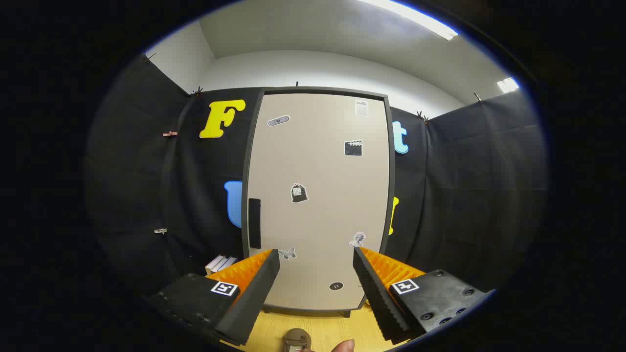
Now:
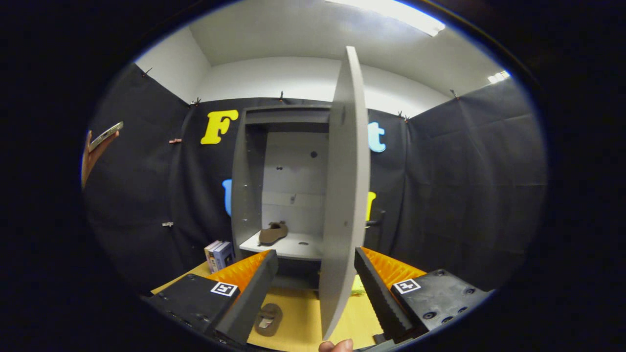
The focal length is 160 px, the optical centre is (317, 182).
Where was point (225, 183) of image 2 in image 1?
[227, 184]
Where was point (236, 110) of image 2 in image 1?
[243, 99]
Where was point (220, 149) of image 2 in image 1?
[223, 145]
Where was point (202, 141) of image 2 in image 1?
[201, 134]
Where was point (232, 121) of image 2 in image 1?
[237, 112]
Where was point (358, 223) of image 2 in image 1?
moved
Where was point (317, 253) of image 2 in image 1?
hidden
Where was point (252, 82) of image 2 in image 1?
[259, 72]
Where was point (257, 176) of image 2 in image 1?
hidden
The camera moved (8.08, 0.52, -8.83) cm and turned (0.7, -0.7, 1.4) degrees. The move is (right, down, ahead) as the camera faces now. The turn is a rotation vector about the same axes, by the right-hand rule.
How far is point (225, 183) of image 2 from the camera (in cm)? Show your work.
In image 1: (227, 184)
Lens distortion: too large to triangulate
Estimated depth ≈ 88.2 cm
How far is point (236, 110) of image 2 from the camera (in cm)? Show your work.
In image 1: (243, 99)
Lens distortion: too large to triangulate
Estimated depth ≈ 91.0 cm
